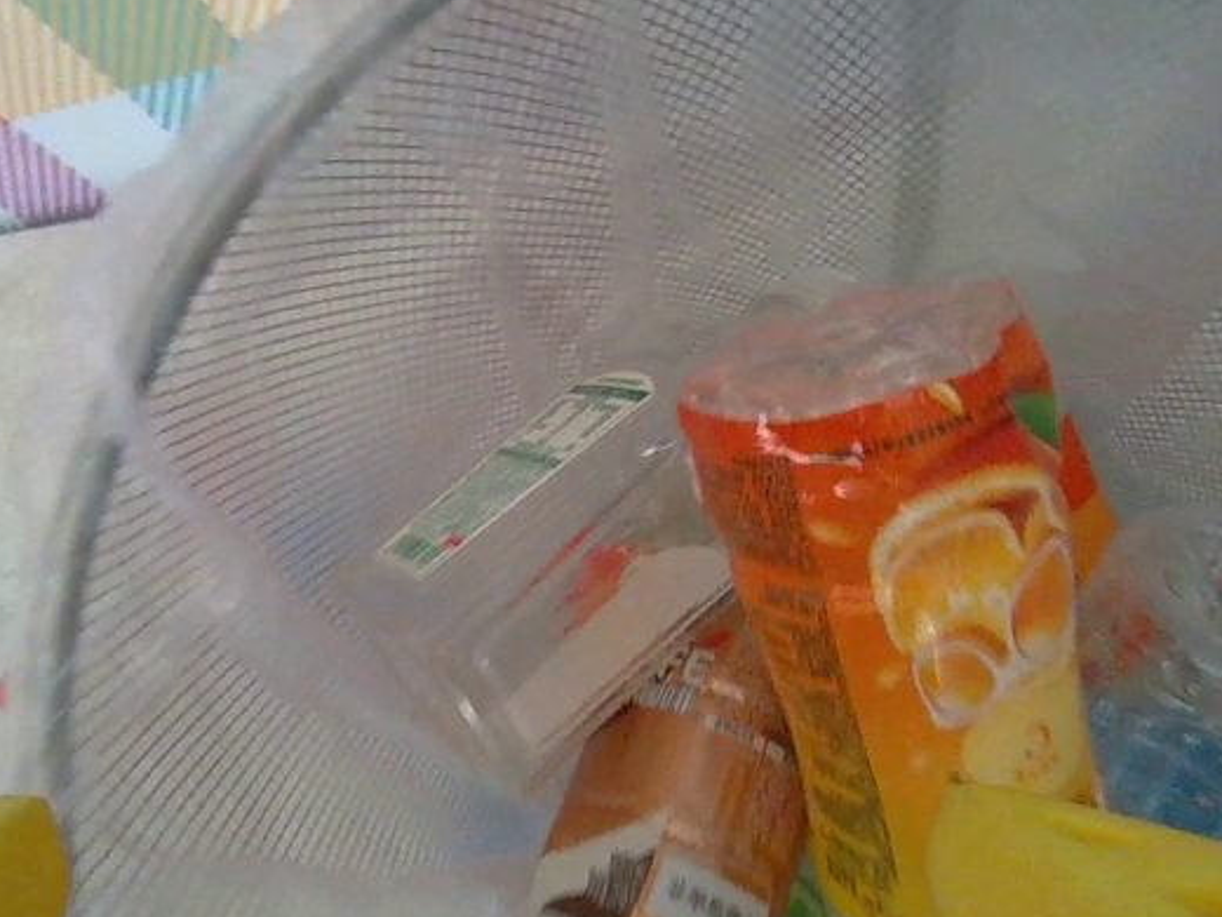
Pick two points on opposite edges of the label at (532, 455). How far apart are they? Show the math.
Physical size ≈ 7.4 cm
Edge pixels: (398, 565), (636, 372)
Apparent size = √((636 − 398)² + (565 − 372)²) = 306 px
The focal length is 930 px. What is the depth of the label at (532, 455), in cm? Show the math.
Distance from the camera = focal length × physical size / apparent size = 930 × 7.4 / 306 = 22.5 cm
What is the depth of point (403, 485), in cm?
21.6
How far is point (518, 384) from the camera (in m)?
0.23
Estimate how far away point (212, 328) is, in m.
0.17
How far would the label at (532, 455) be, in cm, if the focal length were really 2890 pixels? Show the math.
Distance from the camera = focal length × physical size / apparent size = 2890 × 7.4 / 306 = 69.9 cm
